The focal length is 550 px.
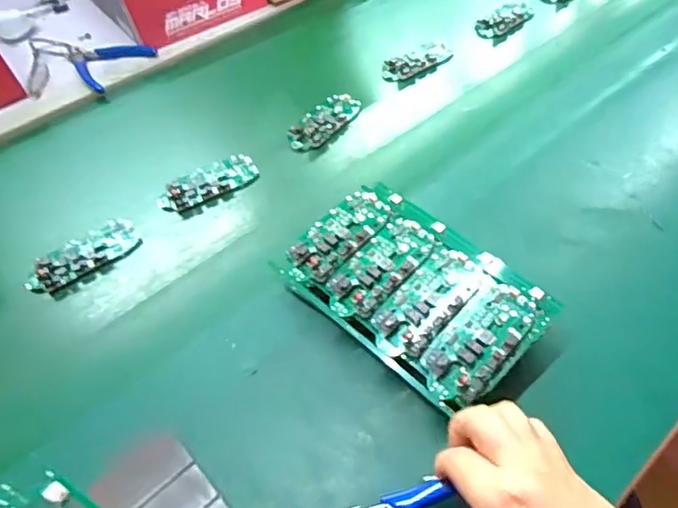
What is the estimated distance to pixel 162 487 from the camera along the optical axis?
360 millimetres

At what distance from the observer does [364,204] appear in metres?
0.46

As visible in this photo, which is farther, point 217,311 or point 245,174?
point 245,174

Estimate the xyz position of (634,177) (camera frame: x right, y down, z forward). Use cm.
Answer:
(28.2, -7.3, 49.4)

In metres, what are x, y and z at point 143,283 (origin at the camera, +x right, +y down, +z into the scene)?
(-0.166, 0.026, 0.499)

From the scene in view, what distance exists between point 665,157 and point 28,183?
63.9 cm

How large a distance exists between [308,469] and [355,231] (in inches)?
7.13

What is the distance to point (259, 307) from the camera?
460 mm

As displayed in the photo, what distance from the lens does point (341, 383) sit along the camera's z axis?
40.5cm

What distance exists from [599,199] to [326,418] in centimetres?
31.6

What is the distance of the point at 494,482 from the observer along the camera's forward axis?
27.8 cm

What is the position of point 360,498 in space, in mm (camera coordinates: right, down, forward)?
(16, 158, 355)

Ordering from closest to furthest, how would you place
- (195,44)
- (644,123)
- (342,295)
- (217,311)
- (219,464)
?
1. (219,464)
2. (342,295)
3. (217,311)
4. (644,123)
5. (195,44)

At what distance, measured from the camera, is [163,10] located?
722mm

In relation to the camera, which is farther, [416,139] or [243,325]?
[416,139]

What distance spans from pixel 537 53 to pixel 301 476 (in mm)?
585

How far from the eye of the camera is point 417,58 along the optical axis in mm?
667

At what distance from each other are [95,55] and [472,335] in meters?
0.60

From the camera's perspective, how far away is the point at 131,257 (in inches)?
20.56

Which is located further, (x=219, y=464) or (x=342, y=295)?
(x=342, y=295)

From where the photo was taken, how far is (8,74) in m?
0.67

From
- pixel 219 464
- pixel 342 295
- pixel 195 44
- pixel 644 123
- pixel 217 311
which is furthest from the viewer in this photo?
pixel 195 44

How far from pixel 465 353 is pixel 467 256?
0.266 feet
